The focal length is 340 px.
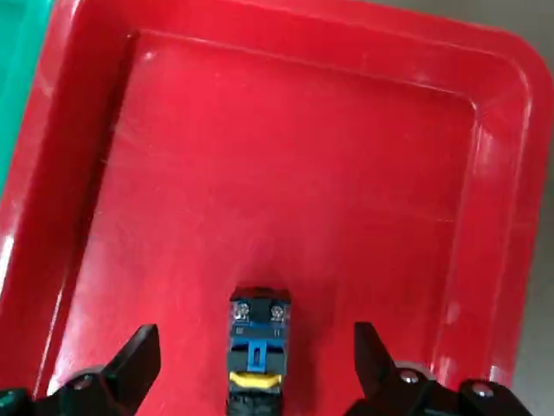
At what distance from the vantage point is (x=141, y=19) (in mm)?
193

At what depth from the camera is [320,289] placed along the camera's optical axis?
189 millimetres

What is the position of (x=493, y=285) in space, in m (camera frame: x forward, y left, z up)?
(0.164, -0.107, -0.038)

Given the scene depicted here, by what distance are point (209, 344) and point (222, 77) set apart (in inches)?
6.06

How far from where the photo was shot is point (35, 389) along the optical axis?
0.596 ft

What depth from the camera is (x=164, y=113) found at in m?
0.196

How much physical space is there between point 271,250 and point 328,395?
0.087m

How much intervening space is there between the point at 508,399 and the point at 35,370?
21.6 centimetres

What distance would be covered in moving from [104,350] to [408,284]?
6.88 inches

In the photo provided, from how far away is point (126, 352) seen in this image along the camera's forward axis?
0.118 m

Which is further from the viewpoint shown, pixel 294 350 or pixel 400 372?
pixel 294 350

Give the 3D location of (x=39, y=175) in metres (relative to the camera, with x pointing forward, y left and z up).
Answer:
(0.168, 0.120, 0.017)

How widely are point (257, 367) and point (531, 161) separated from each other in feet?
0.549

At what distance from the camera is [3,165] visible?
16.8 cm

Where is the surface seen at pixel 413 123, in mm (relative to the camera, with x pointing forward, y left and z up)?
(196, -79, 50)

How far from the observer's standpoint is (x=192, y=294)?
189mm

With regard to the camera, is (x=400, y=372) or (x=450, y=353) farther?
(x=450, y=353)

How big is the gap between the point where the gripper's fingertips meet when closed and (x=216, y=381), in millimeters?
57

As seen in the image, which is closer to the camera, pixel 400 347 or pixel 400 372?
pixel 400 372

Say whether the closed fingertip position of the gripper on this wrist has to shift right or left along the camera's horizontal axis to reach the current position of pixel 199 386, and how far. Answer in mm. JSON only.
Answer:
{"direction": "left", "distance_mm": 35}

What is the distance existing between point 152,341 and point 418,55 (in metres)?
0.192

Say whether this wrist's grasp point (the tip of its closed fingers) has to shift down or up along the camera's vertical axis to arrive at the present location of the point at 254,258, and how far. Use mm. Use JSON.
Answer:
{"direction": "up", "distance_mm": 27}

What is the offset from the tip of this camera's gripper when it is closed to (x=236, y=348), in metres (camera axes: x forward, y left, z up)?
(0.001, 0.011, -0.011)

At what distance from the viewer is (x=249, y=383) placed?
151 millimetres

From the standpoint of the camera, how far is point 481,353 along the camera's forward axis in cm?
16.2
